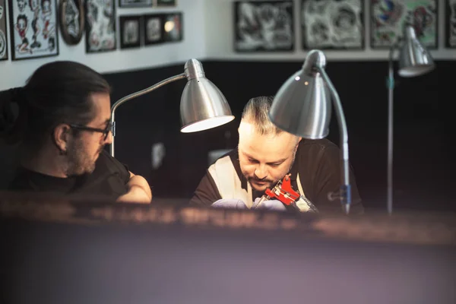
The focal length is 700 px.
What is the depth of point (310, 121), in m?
1.64
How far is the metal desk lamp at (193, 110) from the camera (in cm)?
213.7
